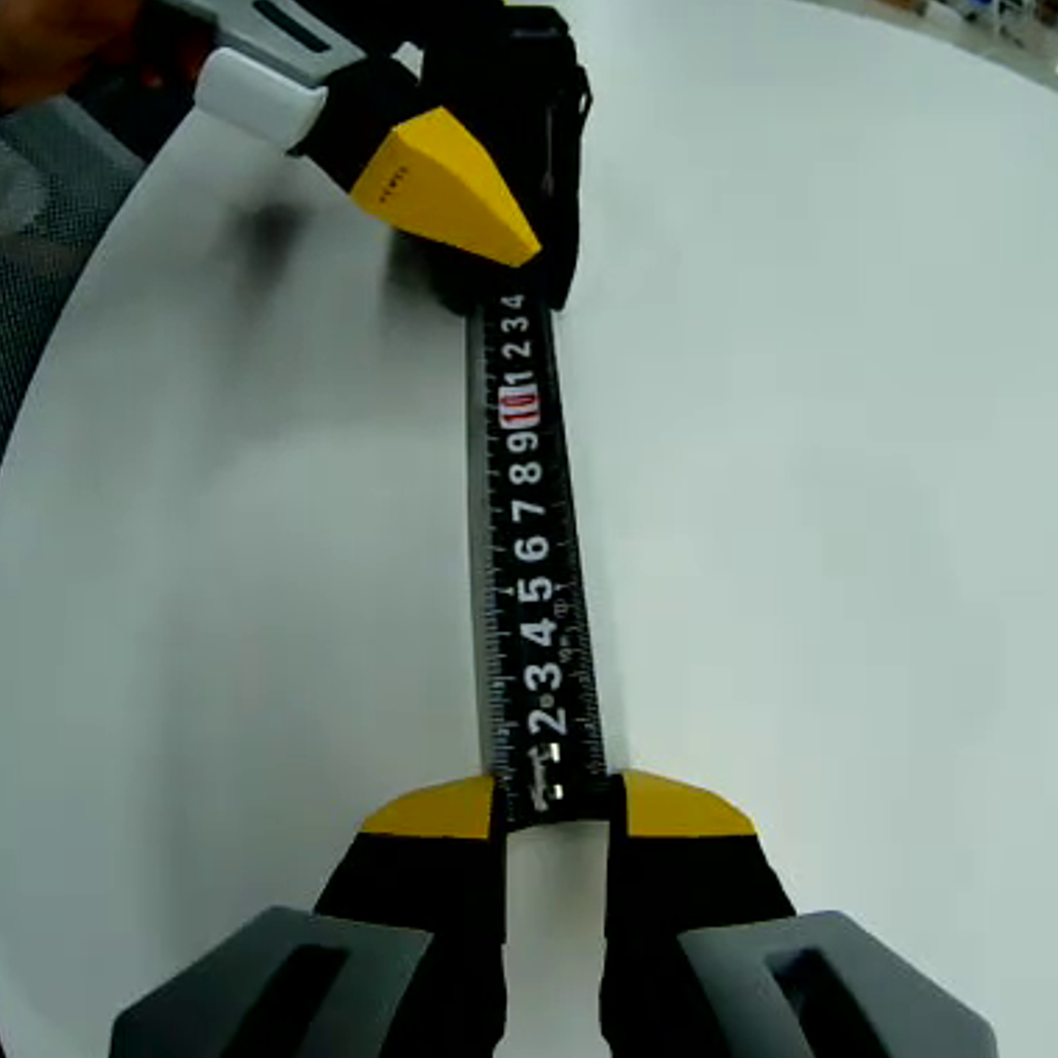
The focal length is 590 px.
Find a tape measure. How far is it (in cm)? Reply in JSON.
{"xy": [544, 719], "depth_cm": 11.2}
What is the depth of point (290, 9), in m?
0.100
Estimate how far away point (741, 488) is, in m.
0.151
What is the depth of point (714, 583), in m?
0.140
